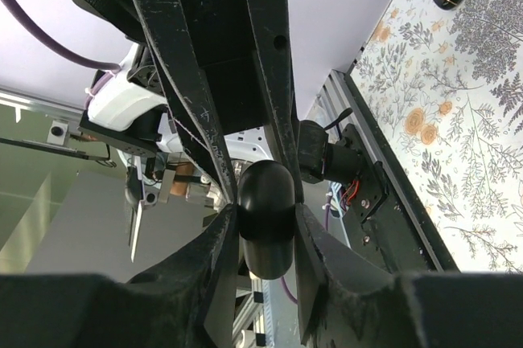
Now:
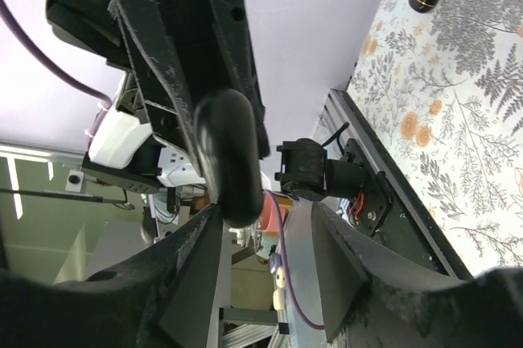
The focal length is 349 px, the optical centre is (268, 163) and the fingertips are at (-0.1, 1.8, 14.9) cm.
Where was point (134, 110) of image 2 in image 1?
[148, 84]
